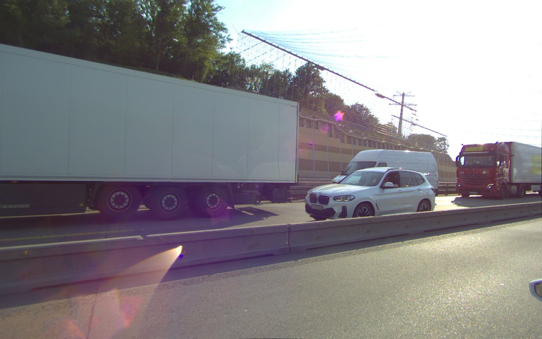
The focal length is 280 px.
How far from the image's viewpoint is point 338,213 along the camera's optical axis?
7378 mm

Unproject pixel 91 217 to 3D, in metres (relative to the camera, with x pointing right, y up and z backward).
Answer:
(-4.92, -1.18, -7.52)

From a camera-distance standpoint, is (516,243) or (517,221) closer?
(516,243)

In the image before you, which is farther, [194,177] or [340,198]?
[194,177]

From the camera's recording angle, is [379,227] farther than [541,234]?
No

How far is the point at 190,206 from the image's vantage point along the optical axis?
34.0 ft

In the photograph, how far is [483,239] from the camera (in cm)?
667

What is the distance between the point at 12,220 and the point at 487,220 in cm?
1413

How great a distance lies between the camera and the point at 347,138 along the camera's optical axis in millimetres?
77439

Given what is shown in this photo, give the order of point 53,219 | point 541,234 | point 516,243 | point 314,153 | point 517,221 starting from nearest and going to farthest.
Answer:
point 516,243, point 53,219, point 541,234, point 517,221, point 314,153

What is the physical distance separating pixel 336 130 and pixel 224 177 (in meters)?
68.9

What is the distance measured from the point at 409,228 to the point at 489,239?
170cm

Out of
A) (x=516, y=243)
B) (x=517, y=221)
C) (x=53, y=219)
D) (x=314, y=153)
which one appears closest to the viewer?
(x=516, y=243)

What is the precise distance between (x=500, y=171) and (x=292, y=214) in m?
18.4

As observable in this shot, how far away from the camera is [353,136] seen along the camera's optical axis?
258 feet

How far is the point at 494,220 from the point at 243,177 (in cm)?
865

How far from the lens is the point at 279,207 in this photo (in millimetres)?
10468

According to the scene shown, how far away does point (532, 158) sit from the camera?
2282 cm

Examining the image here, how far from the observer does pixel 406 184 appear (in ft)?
27.6

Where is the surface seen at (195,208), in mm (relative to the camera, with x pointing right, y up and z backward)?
(-2889, -1310, -10324)

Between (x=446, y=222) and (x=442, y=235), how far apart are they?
156cm

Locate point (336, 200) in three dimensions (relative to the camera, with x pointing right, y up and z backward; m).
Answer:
(1.70, -0.75, -7.45)

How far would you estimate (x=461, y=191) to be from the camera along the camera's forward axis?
20.2 meters
